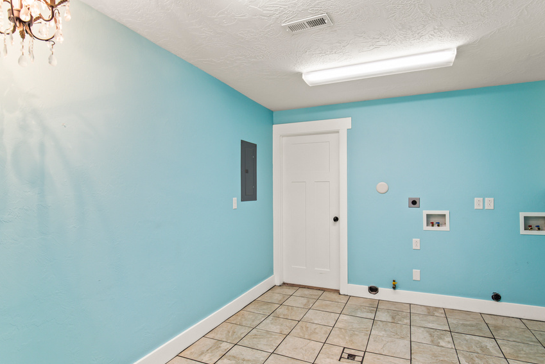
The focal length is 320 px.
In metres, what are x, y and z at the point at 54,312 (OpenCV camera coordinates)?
(-1.12, 0.68, 1.60)

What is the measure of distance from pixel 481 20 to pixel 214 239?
2542 millimetres

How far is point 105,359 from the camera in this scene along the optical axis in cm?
185

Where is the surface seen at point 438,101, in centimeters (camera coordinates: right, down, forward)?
(178, -86, 344)

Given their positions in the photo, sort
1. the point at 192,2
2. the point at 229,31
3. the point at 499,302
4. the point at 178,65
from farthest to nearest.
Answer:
the point at 499,302, the point at 178,65, the point at 229,31, the point at 192,2

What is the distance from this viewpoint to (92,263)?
180cm

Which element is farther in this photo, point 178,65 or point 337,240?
point 337,240

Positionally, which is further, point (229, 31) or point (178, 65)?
point (178, 65)

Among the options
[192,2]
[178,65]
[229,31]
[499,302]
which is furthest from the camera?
[499,302]

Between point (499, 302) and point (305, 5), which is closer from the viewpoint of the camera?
point (305, 5)

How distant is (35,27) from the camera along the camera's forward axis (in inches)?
59.0

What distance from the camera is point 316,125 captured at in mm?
3944

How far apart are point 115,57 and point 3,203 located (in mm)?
1083

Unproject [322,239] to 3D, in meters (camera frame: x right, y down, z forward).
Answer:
(0.64, 0.73, 4.00)

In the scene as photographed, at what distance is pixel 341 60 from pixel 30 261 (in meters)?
2.48

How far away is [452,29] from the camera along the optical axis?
2.12 m

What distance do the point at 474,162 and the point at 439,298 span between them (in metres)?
1.48

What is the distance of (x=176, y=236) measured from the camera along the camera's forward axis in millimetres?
2436

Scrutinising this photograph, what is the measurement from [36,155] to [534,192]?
13.3ft

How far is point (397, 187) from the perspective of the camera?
3594 mm

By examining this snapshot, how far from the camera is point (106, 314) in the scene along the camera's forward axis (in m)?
1.87

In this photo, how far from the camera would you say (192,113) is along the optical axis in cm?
266

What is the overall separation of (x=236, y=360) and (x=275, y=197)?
217cm
